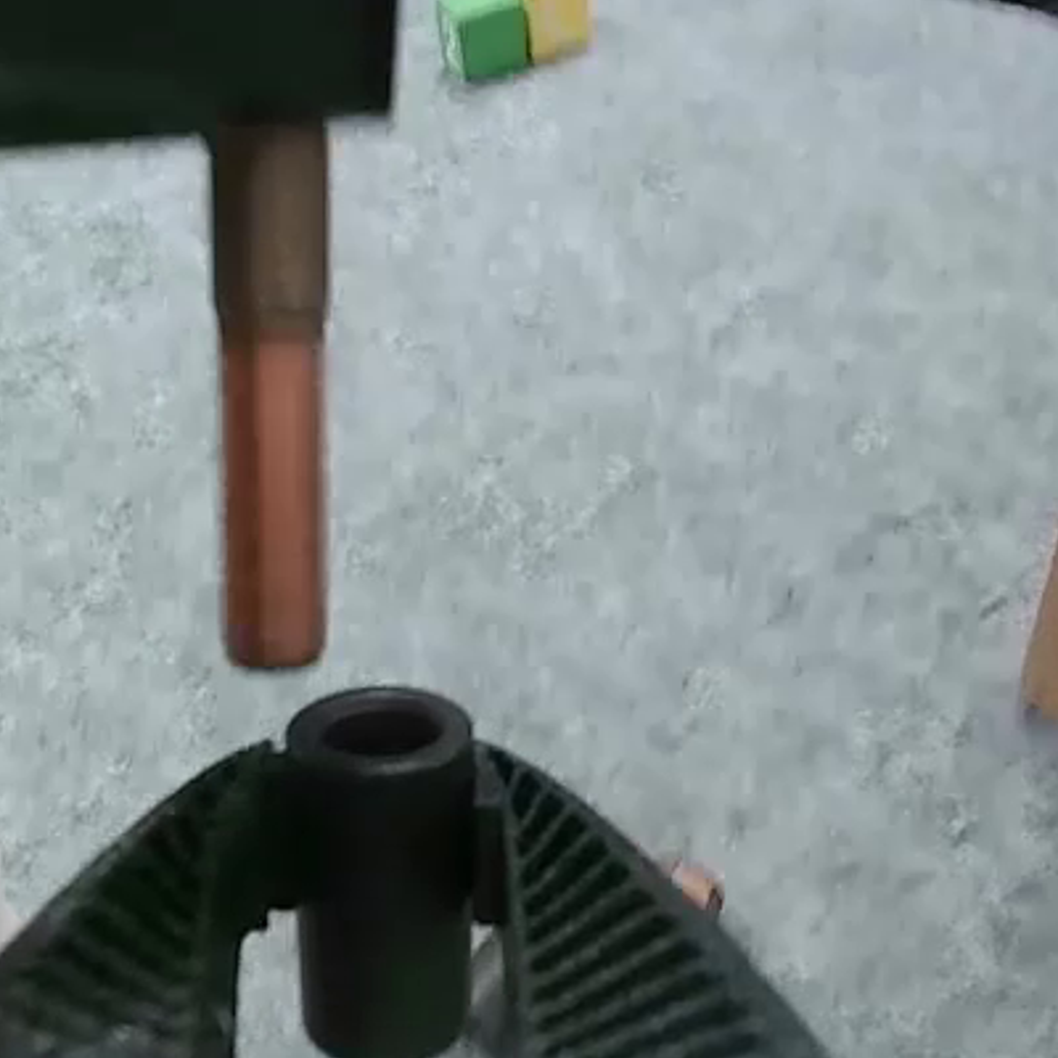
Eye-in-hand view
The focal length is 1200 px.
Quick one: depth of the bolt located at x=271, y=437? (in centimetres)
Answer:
Approx. 10.5 centimetres.
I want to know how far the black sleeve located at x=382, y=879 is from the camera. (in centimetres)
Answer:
Approx. 12.4 centimetres.
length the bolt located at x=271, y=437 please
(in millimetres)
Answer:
Approx. 48 millimetres.
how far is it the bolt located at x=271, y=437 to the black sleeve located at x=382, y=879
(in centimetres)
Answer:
Approx. 4.7 centimetres.
